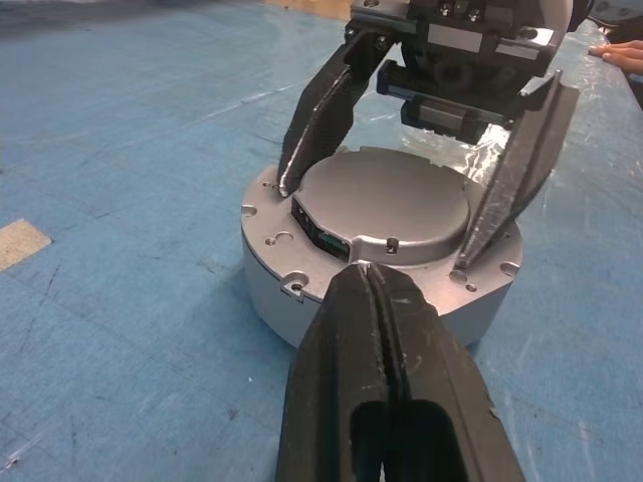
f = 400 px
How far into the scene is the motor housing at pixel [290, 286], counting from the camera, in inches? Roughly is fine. The camera is 4 inches from the motor housing at pixel [290, 286].
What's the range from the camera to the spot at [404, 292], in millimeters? It's about 80 millimeters away.
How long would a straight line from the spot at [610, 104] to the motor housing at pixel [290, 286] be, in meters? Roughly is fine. My estimate is 0.44 meters.
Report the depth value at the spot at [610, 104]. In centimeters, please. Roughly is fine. Approximately 40 centimeters.
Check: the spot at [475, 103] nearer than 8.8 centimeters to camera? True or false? false
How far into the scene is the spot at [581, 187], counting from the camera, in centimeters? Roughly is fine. Approximately 24 centimeters.
